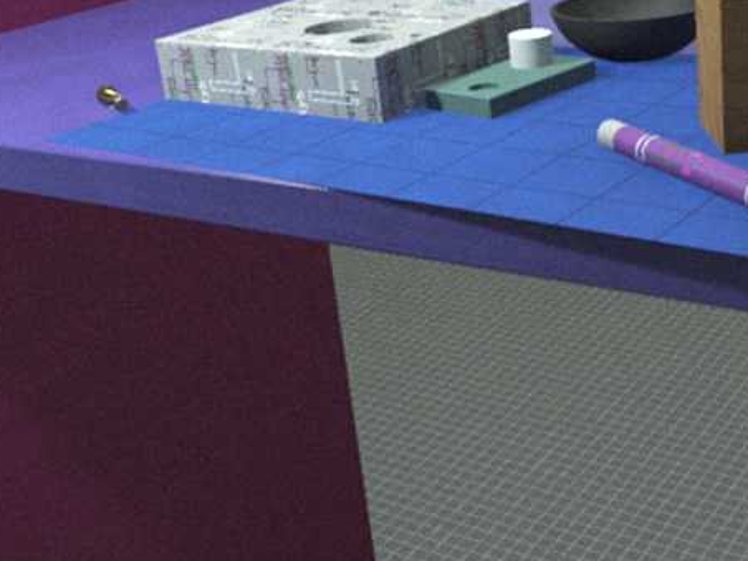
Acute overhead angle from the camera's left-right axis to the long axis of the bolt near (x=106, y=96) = 63°
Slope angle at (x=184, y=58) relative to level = 90°
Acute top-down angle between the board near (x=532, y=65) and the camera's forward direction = 51°
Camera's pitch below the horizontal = 23°
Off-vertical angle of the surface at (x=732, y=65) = 0°
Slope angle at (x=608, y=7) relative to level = 63°
